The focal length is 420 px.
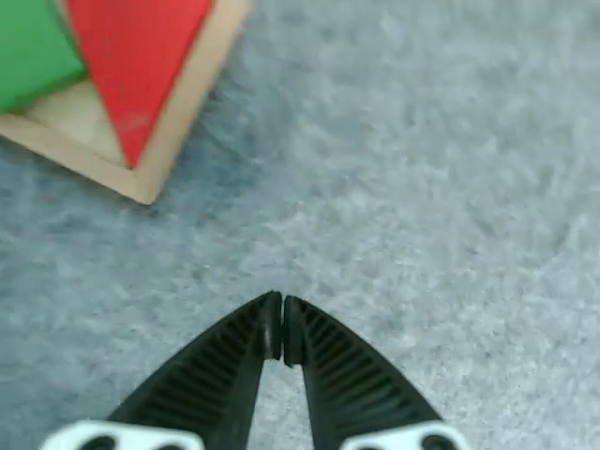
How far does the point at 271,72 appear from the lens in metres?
0.166

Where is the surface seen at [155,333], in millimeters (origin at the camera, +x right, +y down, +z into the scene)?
(-64, 44, 174)

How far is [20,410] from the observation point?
0.175 m

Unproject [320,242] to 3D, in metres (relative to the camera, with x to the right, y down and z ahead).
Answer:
(0.004, 0.007, 0.173)

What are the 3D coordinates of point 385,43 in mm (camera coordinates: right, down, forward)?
(30, -71, 166)

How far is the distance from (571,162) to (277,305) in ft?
0.446

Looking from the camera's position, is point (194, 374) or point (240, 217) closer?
point (194, 374)

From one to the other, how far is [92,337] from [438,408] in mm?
148

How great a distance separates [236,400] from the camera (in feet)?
0.290

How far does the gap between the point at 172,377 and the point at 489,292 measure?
5.39 inches

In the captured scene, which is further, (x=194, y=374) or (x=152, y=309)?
(x=152, y=309)

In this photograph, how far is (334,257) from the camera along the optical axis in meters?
0.173

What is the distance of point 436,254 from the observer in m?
0.175

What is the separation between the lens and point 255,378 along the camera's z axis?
107 mm

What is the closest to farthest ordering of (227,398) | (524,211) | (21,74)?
(227,398) < (21,74) < (524,211)

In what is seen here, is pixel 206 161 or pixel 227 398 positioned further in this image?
pixel 206 161

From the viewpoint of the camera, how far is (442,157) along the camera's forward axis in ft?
0.562

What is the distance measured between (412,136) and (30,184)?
0.499 feet

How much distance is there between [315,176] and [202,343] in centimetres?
8.9

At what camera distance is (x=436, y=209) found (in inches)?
6.82

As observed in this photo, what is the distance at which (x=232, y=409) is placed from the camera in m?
0.086

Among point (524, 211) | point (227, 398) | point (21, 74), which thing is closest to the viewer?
point (227, 398)
